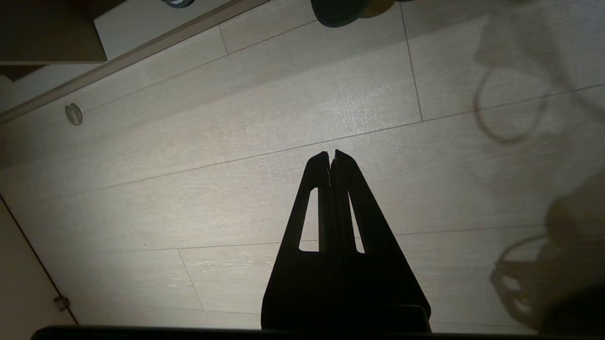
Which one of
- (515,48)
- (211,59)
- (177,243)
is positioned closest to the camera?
(515,48)

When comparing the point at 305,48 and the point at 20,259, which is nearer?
the point at 305,48

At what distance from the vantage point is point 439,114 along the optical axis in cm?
46.7

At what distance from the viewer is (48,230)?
102.5 cm

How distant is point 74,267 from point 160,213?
1.805ft

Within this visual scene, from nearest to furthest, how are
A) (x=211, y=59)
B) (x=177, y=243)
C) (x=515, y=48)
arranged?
(x=515, y=48) → (x=211, y=59) → (x=177, y=243)

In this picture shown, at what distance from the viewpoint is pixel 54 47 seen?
0.502m

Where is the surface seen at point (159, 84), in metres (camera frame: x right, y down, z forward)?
(-0.306, -0.191, 0.646)

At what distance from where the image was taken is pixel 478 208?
19.32 inches

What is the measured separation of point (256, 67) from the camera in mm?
553

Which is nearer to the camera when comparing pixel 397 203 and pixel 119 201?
pixel 397 203

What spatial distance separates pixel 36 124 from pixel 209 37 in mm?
649

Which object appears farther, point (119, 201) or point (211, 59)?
point (119, 201)

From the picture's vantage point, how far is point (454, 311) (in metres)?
0.574

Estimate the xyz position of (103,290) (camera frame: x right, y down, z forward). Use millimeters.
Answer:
(-681, 394, 1033)

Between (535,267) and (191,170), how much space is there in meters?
0.681

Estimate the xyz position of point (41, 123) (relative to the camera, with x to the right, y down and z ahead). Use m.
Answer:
(-0.727, -0.142, 0.840)

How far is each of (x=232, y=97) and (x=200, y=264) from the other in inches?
17.88

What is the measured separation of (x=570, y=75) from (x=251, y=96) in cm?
48.2

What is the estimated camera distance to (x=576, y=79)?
1.291 ft

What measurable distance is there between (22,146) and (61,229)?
0.280 metres

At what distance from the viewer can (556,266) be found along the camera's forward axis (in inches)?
18.82

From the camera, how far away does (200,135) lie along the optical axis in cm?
65.0
